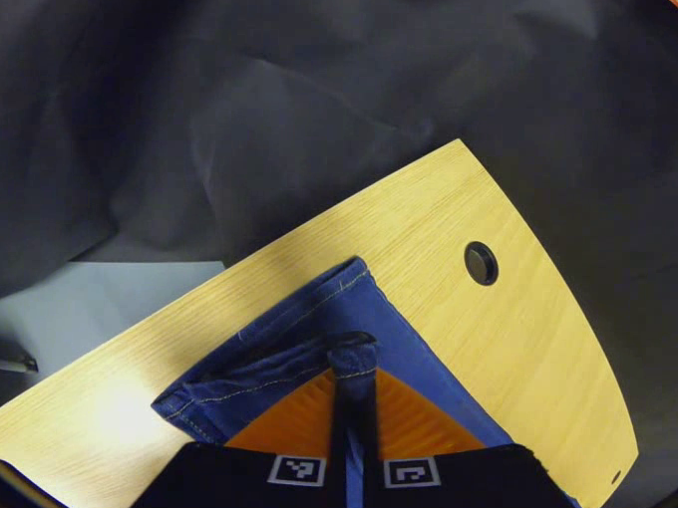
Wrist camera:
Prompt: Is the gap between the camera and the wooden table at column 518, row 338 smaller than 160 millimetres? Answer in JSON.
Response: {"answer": false}

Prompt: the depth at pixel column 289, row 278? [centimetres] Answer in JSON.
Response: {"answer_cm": 25.6}

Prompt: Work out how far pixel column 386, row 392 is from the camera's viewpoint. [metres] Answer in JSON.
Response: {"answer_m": 0.114}

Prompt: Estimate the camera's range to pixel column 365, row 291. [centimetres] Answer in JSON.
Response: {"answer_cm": 26.7}

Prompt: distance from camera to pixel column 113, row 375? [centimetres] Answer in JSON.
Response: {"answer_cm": 16.7}

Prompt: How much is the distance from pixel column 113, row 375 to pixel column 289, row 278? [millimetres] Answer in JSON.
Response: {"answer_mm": 167}

